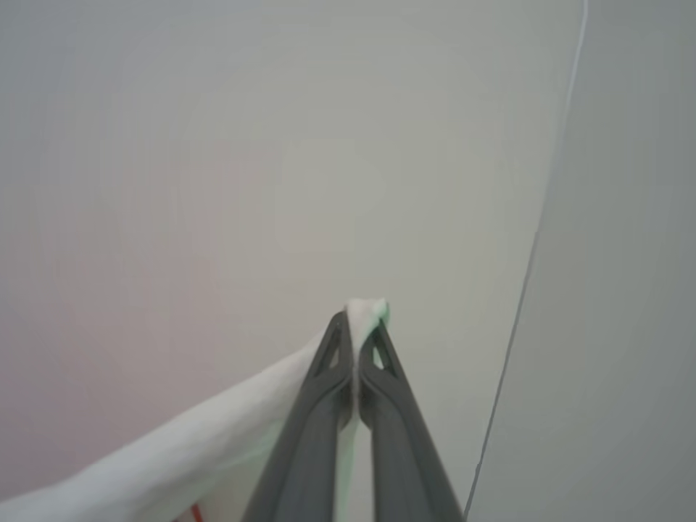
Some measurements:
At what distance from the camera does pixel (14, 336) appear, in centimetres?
It's roughly 30.0 centimetres from the lens.
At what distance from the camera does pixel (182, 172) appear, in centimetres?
It's roughly 29.8 centimetres from the lens.
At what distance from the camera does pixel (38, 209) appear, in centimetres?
It's roughly 29.1 centimetres from the lens.
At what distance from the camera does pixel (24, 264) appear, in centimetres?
It's roughly 30.0 centimetres from the lens.
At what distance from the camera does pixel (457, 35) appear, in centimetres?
It's roughly 36.3 centimetres from the lens.
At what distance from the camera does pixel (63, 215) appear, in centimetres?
It's roughly 29.1 centimetres from the lens.
